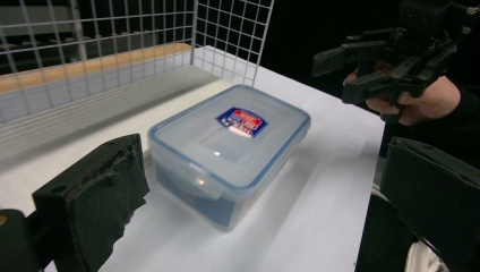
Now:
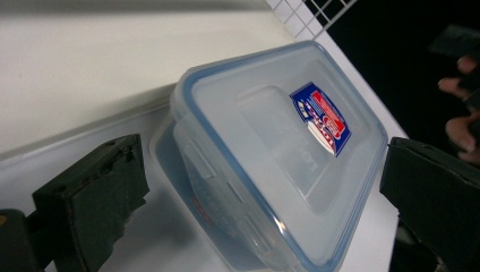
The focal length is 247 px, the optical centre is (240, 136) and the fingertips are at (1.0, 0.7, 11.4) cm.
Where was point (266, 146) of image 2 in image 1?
[200, 144]
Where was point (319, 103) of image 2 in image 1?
[239, 115]
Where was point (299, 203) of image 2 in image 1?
[224, 163]
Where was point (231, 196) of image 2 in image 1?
[186, 172]
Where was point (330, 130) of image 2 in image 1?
[247, 126]
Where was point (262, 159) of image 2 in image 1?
[197, 150]
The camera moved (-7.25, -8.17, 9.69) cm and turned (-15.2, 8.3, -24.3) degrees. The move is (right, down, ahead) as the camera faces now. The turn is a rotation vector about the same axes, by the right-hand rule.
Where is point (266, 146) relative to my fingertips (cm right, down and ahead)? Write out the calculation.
Match in image 1: (200, 144)
Lens distortion: small
Without the rotation = (200, 144) rotated by (15.2, -8.3, 24.3) degrees = (176, 52)
Disparity in y = 52 − 146 = -94 px
Pixels from centre = 52 − 136 = -84 px
Depth = (focal length × move down − pixels from centre × move ahead) / disparity = (247 × (-8.17) − (-84) × 9.69) / (-94) = (-2017.99 − (-813.96)) / (-94) = -1204.03 / (-94) = 12.8 cm
Right of the camera = (x − centre x) × depth / focal length = (266 − 240) × 12.8 / 247 = 1.3 cm
Down from the camera = (y − centre y) × depth / focal length = (146 − 136) × 12.8 / 247 = 0.5 cm
From the fingertips = (right, down, depth) − fingertips = (1.3, 0.5, 12.8) − (1.0, 0.7, 11.4) = (0.3, -0.2, 1.4) cm
Would closing now pinch that exact spot? no
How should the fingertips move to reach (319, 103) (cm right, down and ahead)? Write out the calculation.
Match in image 1: (239, 115)
Lens distortion: small
Without the rotation = (239, 115) rotated by (15.2, -8.3, 24.3) degrees = (227, 41)
Disparity in x = 227 − 319 = -92 px
Pixels from centre = 227 − 240 = -13 px
Depth = (focal length × move right − pixels from centre × move ahead) / disparity = (247 × (-7.25) − (-13) × 9.69) / (-92) = (-1790.75 − (-125.97)) / (-92) = -1664.78 / (-92) = 18.1 cm
Right of the camera = (x − centre x) × depth / focal length = (319 − 240) × 18.1 / 247 = 5.8 cm
Down from the camera = (y − centre y) × depth / focal length = (103 − 136) × 18.1 / 247 = -2.4 cm
From the fingertips = (right, down, depth) − fingertips = (5.8, -2.4, 18.1) − (1.0, 0.7, 11.4) = (4.8, -3.1, 6.7) cm
Would closing now pinch that exact spot? no
